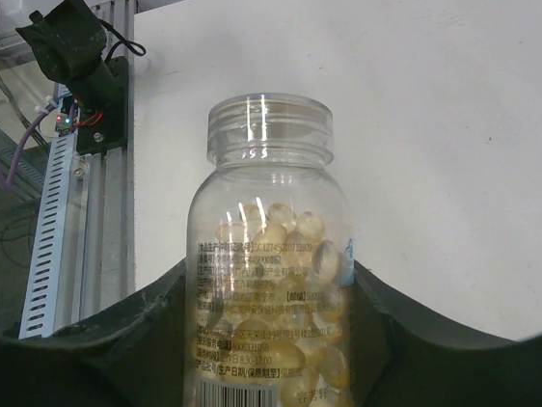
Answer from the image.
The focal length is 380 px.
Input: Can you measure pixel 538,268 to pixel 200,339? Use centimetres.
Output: Approximately 34.3 cm.
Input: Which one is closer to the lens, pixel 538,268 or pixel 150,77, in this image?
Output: Pixel 538,268.
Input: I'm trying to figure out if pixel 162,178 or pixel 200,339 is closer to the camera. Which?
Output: Pixel 200,339.
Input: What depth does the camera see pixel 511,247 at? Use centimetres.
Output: Approximately 33.9 cm.
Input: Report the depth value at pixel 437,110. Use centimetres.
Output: Approximately 44.6 cm.
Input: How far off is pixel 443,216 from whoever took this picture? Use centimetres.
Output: Approximately 36.9 cm.
